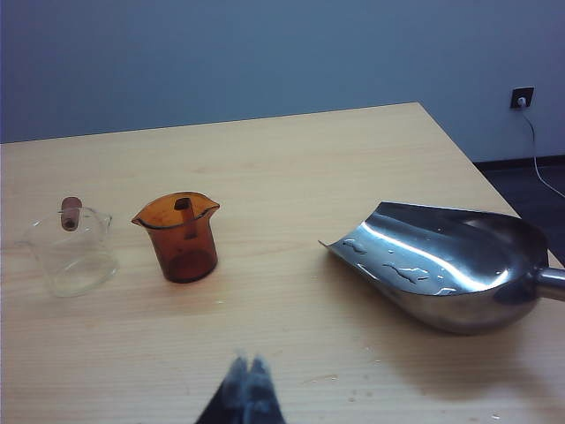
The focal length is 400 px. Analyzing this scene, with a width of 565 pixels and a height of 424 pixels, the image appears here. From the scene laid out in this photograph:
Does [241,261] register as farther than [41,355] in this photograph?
Yes

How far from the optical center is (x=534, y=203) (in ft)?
5.481

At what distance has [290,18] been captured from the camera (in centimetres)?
151.6

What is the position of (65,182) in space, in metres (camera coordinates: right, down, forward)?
(-0.308, -0.039, 0.560)

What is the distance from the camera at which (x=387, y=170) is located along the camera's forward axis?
498mm

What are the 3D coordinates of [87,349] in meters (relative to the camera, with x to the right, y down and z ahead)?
(-0.150, 0.104, 0.303)

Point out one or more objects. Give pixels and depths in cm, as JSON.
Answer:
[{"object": "steel scoop", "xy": [441, 266], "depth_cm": 32.1}, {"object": "wall socket", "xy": [522, 97], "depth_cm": 171.3}]

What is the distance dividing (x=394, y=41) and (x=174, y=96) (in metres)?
0.914

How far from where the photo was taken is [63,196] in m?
0.523

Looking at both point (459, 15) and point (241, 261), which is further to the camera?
point (459, 15)

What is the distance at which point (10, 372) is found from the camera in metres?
0.290

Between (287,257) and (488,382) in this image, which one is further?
(287,257)

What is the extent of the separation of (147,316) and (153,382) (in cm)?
6.4

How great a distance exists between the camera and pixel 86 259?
15.56 inches

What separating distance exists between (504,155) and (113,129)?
1.770 m

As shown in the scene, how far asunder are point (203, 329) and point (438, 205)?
266 millimetres

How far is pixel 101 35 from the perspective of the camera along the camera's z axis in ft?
5.041

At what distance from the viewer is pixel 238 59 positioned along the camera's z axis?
5.241 feet
